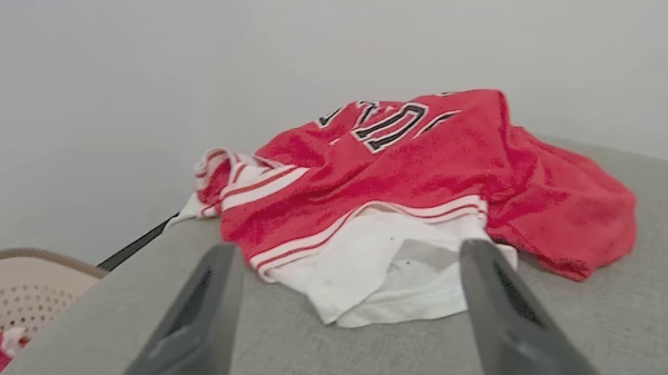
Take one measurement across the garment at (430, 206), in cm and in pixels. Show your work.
Real size ~ 28.9 cm
Edge pixels: (221, 229), (624, 185)
Size in pixels = sqrt((624 - 221)**2 + (229 - 185)**2) = 405 px
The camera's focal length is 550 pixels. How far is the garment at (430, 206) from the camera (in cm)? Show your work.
Depth = focal length * real size / size in pixels = 550 * 28.9 / 405 = 39.2 cm
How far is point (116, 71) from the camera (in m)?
0.84
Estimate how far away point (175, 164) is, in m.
1.03
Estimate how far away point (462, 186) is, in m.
0.39
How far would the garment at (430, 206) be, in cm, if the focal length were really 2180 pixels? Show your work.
Depth = focal length * real size / size in pixels = 2180 * 28.9 / 405 = 155.6 cm
